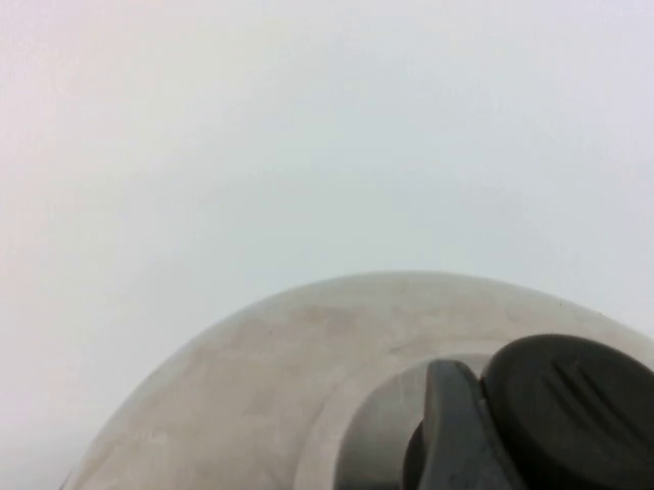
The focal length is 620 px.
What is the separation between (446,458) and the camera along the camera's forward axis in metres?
0.08

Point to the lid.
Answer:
(337, 379)

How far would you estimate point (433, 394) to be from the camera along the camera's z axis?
9.9 centimetres

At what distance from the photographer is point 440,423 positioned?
8.7 cm

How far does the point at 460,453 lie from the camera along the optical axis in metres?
0.08

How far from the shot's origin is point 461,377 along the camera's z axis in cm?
10.2

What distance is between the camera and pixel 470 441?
3.23 inches

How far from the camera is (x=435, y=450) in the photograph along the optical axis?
0.08 meters

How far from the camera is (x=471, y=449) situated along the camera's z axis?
0.08 metres
